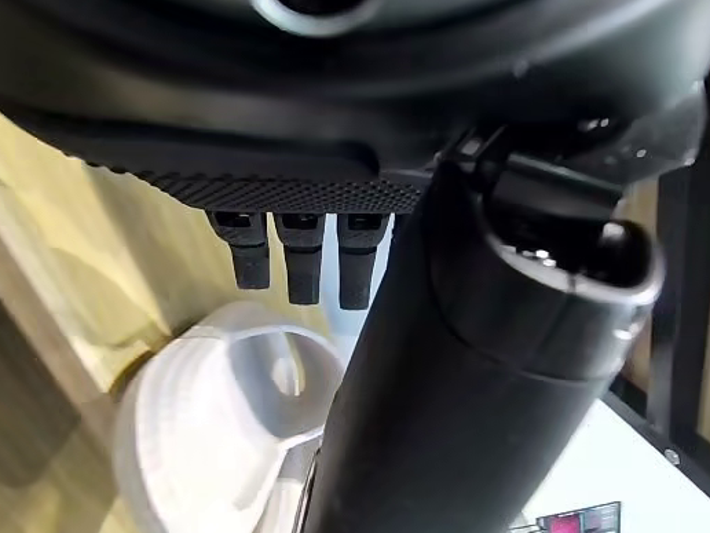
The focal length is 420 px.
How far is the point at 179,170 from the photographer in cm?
6.6

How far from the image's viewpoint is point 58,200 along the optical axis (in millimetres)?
193

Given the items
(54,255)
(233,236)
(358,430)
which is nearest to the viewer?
(358,430)

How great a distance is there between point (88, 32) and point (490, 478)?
0.086 meters

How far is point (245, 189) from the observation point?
8.4 cm

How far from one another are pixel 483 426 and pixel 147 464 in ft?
0.518

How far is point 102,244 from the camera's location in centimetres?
21.4

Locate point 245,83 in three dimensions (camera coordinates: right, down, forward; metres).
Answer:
(-0.013, -0.022, 0.052)

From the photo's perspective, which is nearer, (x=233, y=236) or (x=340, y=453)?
(x=340, y=453)

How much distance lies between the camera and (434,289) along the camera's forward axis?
63 millimetres

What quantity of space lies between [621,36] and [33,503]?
1.397 feet

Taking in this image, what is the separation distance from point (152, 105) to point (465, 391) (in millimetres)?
60

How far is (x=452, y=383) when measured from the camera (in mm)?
65

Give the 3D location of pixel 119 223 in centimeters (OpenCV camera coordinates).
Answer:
(-13.3, -2.4, 23.4)

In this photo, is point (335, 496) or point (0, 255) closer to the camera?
point (335, 496)

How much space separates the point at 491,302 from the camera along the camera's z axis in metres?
0.059

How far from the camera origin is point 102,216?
0.725ft

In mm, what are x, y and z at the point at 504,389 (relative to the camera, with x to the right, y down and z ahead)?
(23, 19, 64)

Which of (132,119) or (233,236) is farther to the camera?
(233,236)

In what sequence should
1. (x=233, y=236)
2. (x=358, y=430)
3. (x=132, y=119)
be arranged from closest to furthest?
1. (x=132, y=119)
2. (x=358, y=430)
3. (x=233, y=236)

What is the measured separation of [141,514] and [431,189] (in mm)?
181

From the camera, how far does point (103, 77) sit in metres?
0.051

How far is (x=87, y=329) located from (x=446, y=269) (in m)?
0.183
